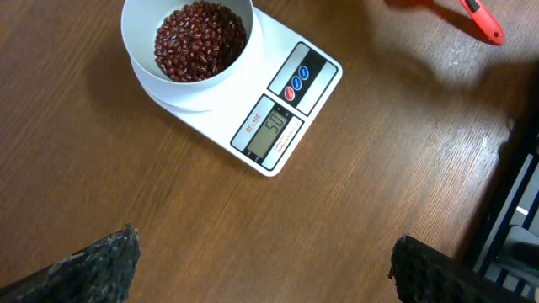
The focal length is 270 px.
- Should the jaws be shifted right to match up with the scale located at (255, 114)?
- No
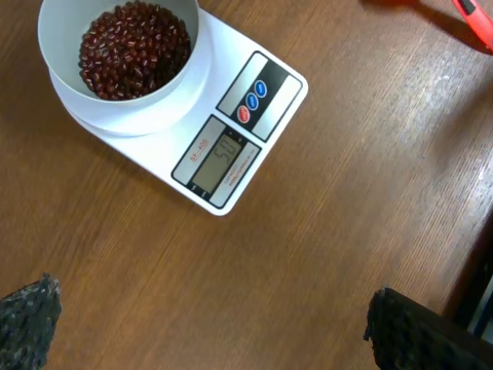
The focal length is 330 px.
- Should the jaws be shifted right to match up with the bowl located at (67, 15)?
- No
